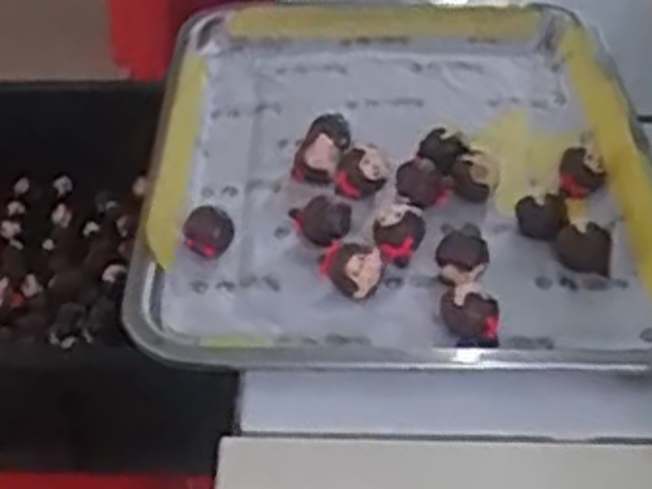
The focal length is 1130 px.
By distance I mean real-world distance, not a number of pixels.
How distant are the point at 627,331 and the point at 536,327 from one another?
40 millimetres

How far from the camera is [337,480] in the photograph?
1.503 feet

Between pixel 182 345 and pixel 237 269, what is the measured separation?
8.0 cm

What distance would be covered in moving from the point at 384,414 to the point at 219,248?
130 mm

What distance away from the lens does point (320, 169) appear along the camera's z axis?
23.74 inches

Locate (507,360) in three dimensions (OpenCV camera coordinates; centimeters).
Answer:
(7.7, 5.0, 48.6)

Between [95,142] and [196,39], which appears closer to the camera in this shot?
[196,39]

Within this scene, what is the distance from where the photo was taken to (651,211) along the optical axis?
24.94 inches

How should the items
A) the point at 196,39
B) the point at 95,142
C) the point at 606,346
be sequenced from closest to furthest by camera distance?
the point at 606,346, the point at 196,39, the point at 95,142

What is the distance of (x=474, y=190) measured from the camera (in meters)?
0.599

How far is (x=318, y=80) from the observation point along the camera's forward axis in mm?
713

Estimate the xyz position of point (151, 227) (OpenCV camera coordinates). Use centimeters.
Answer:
(-8.8, -0.9, 56.6)

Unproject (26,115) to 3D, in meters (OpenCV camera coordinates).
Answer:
(-0.304, -0.132, 1.125)

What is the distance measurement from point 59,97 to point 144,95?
0.091 metres

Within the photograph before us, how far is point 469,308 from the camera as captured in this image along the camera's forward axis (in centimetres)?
51.0

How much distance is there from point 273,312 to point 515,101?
25.5cm

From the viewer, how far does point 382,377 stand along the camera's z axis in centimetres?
48.2

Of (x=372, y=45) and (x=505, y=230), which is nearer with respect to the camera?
(x=505, y=230)

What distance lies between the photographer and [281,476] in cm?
45.9

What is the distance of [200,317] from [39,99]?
664 millimetres

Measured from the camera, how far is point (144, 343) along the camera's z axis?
0.489 meters

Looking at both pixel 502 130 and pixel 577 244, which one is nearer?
pixel 577 244

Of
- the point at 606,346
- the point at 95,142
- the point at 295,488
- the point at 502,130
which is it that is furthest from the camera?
the point at 95,142
